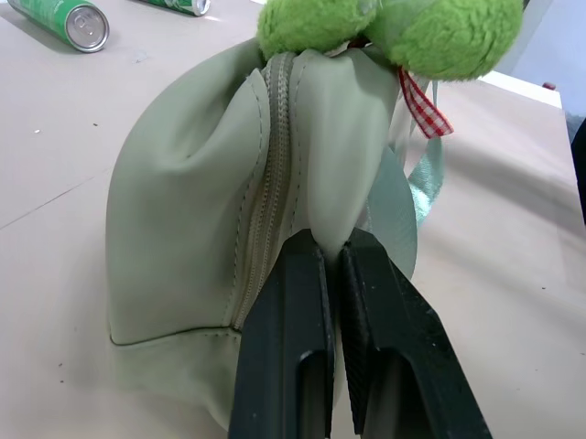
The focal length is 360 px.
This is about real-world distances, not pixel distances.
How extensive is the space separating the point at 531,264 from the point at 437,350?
0.961 feet

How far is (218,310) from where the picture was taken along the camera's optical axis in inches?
4.55

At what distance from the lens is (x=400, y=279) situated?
7.0cm

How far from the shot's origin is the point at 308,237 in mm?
90

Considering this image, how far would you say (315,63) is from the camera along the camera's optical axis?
0.094m

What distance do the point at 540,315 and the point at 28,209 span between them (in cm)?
36.1

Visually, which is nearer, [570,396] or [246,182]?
[246,182]

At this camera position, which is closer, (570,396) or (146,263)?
(146,263)

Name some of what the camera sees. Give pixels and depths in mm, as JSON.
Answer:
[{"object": "red checked tag", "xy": [420, 96], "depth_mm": 105}, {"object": "zipper", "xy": [266, 182], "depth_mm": 100}]

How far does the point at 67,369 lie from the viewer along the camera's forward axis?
0.172 meters

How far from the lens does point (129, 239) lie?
100 mm

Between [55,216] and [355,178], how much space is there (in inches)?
8.90

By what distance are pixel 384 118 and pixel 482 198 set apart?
307mm

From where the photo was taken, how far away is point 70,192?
251mm

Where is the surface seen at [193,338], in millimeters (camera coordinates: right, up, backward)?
(-34, -39, -119)

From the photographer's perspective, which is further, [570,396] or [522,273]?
[522,273]

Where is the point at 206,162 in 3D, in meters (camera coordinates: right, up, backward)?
(-0.023, 0.015, -0.092)

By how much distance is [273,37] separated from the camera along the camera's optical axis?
10.1 centimetres
